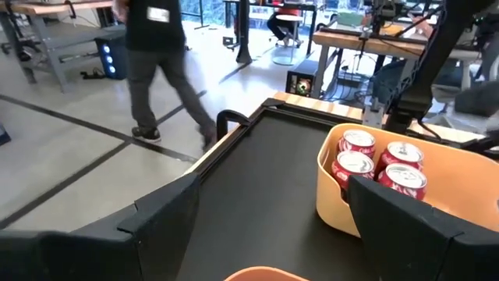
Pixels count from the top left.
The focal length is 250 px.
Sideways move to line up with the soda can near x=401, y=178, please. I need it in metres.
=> 0.202 m to the right
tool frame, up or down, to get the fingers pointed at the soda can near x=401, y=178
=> down
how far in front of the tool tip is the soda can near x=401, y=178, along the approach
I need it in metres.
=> roughly 0.224 m
